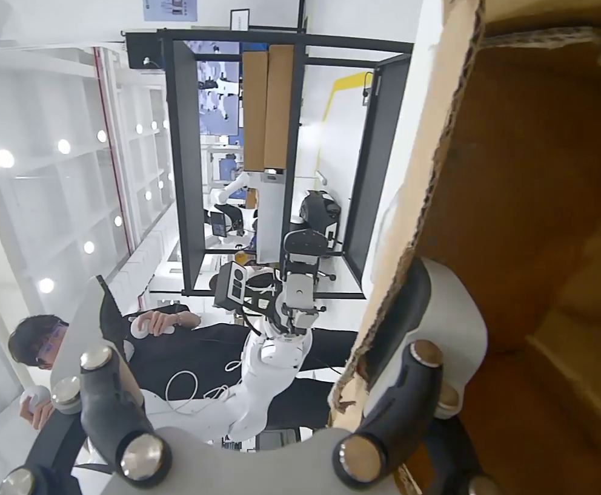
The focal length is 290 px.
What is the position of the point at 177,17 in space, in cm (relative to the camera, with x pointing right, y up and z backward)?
(-157.0, 294.4, -348.4)

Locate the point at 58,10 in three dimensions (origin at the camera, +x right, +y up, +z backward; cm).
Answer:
(-307.3, 305.2, -318.5)

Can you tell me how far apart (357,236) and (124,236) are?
568.5 centimetres

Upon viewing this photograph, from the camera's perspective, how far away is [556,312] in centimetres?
25.4

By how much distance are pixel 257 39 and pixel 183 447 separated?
32.26 inches

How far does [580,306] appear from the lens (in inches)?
9.28

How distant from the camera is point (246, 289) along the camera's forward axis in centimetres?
43.2

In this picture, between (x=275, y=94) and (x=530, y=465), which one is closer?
(x=530, y=465)

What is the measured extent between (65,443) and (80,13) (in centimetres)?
519.3

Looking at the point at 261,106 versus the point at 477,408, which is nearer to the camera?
the point at 477,408

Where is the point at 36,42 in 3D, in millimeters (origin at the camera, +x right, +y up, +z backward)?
(-3476, 2725, -3280)

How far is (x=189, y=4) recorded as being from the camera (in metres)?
3.445

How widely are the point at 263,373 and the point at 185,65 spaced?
816 mm

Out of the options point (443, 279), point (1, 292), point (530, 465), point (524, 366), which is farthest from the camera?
point (1, 292)

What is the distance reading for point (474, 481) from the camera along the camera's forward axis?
0.225 feet

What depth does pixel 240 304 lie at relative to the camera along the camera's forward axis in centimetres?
41.3

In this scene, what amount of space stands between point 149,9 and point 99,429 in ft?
16.057

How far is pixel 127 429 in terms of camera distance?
0.059 m

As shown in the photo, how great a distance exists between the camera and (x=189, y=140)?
0.830 m

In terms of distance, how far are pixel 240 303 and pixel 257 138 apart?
0.529 meters

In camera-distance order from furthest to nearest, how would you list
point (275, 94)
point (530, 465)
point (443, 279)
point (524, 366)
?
1. point (275, 94)
2. point (524, 366)
3. point (530, 465)
4. point (443, 279)

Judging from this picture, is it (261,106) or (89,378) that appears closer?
(89,378)

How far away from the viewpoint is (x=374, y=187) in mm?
1036
